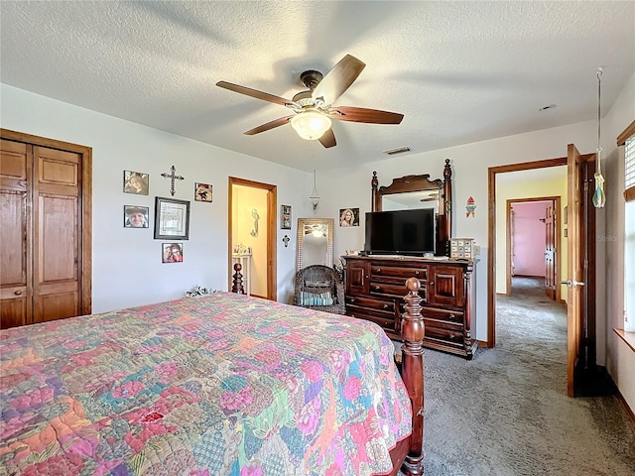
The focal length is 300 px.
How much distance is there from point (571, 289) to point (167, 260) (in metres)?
3.90

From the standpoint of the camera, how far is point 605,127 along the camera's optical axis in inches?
110

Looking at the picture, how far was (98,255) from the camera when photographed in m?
2.88

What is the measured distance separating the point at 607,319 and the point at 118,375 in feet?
12.7

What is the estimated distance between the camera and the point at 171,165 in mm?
3453

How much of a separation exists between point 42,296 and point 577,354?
4721mm

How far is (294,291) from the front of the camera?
496 centimetres

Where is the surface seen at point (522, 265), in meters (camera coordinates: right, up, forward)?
(6.67, -0.89, 9.62)

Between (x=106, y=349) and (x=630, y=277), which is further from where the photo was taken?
(x=630, y=277)

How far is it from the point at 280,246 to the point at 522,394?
351 cm

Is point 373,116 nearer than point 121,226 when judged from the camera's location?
Yes

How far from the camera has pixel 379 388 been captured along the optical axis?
1.43 metres

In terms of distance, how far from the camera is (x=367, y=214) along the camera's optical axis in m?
4.36

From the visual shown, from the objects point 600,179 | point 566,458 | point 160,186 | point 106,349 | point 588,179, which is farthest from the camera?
point 160,186

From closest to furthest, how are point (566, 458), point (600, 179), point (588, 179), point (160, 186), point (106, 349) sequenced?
point (106, 349)
point (566, 458)
point (600, 179)
point (588, 179)
point (160, 186)

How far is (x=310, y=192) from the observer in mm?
5391

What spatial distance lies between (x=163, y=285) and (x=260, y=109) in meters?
2.21

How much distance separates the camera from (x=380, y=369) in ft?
4.87

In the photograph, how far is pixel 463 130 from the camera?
324 cm

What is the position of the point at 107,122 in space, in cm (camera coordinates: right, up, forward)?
(-208, 115, 293)

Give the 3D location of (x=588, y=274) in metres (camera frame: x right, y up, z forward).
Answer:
(2.66, -0.36, 2.90)

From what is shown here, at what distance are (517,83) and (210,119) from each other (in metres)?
2.71

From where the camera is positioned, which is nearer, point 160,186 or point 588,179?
point 588,179
